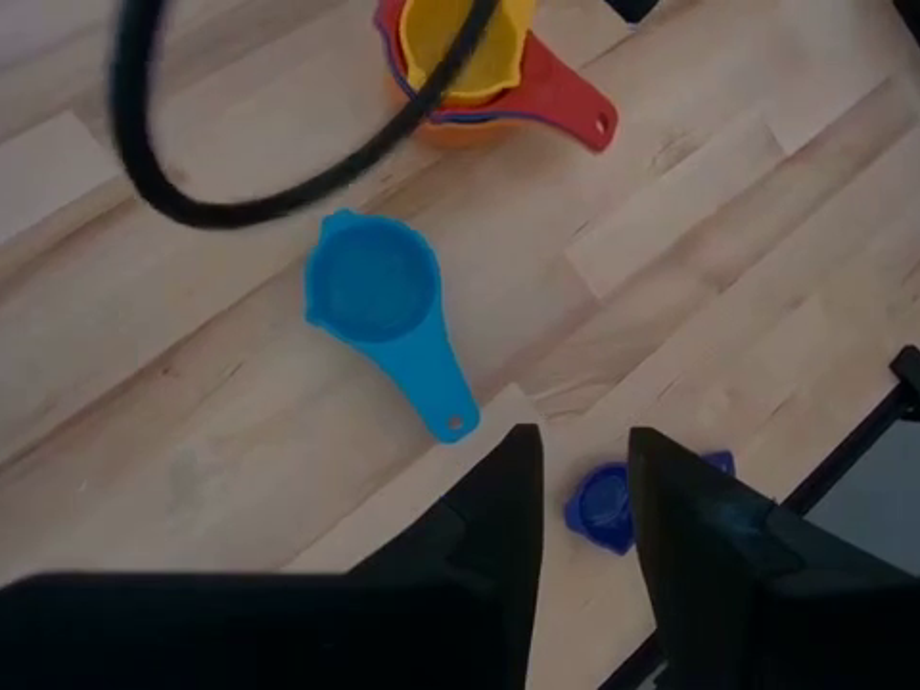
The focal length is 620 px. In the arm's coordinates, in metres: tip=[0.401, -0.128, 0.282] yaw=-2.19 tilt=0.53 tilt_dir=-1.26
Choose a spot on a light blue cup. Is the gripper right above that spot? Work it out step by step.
Light blue cup: at (372, 286)
Going straight down, the gripper lands at: (398, 412)
Offset right in the picture ~ -0.019 m
Offset up in the picture ~ 0.073 m
Picture right, in the arm's axes = (cos(yaw), sin(yaw)) = (cos(-2.19), sin(-2.19)) = (-0.580, -0.814)
Picture up, in the arm's axes = (-sin(yaw), cos(yaw)) = (0.814, -0.580)
Move = offset right * picture right + offset up * picture up = -0.019 * (-0.580, -0.814) + 0.073 * (0.814, -0.580) = (0.070, -0.027) m
Goal = tip + move = (0.401, -0.128) + (0.070, -0.027) = (0.471, -0.155) m
Distance to move = sqrt(0.070**2 + (-0.027)**2) = 0.075 m
Lined up (within 0.02 m)? 0.075 >= 0.02, so no
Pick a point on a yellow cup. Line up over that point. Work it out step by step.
Yellow cup: at (501, 68)
Going straight down, the gripper lands at: (398, 412)
Offset right in the picture ~ 0.043 m
Offset up in the picture ~ 0.188 m
Picture right, in the arm's axes = (cos(yaw), sin(yaw)) = (cos(-2.19), sin(-2.19)) = (-0.580, -0.814)
Picture up, in the arm's axes = (-sin(yaw), cos(yaw)) = (0.814, -0.580)
Move = offset right * picture right + offset up * picture up = 0.043 * (-0.580, -0.814) + 0.188 * (0.814, -0.580) = (0.128, -0.144) m
Goal = tip + move = (0.401, -0.128) + (0.128, -0.144) = (0.529, -0.272) m
Distance to move = sqrt(0.128**2 + (-0.144)**2) = 0.193 m
Already lined up (within 0.02 m)? 0.193 >= 0.02, so no
